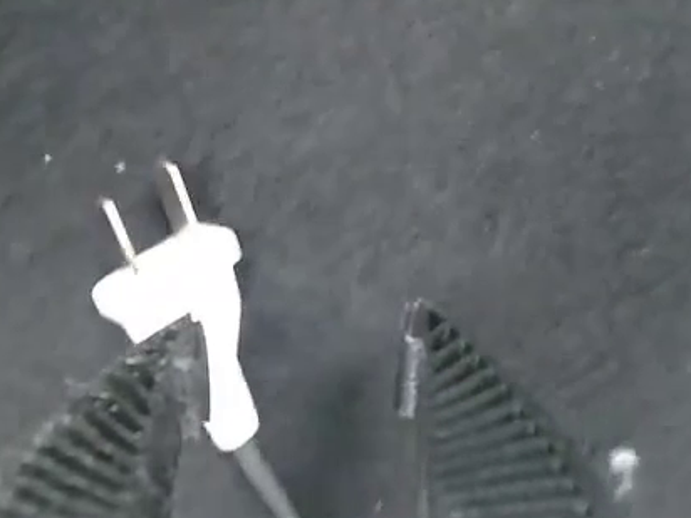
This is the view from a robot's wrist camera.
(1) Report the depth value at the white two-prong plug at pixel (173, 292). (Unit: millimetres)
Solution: 132 mm
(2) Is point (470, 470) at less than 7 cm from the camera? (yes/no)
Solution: no
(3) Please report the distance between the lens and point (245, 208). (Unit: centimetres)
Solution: 13.4 cm
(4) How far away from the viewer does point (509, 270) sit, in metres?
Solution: 0.151 m
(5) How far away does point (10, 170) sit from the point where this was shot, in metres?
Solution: 0.122 m
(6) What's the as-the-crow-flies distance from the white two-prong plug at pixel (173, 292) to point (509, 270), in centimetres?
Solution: 6.4 cm
